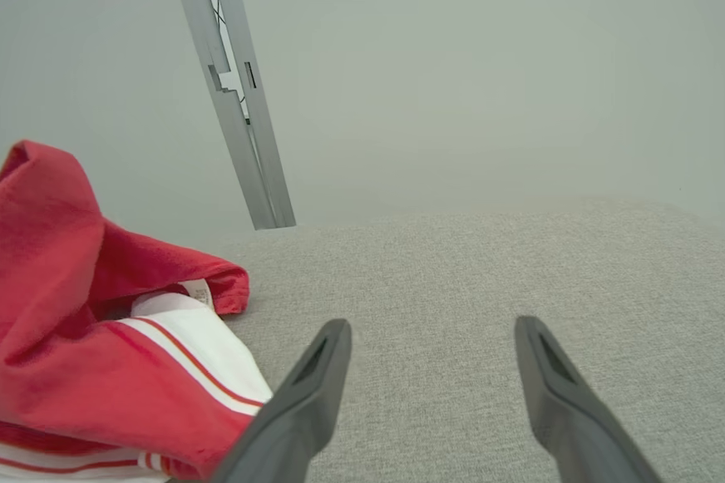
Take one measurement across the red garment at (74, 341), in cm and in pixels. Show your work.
True size ≈ 15.7 cm
Endpoints: (74, 472), (75, 160)
Size in the image = sqrt((75 - 74)^2 + (472 - 160)^2) = 312 px
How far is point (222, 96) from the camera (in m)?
0.614
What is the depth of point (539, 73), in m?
0.644
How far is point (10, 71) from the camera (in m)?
0.560
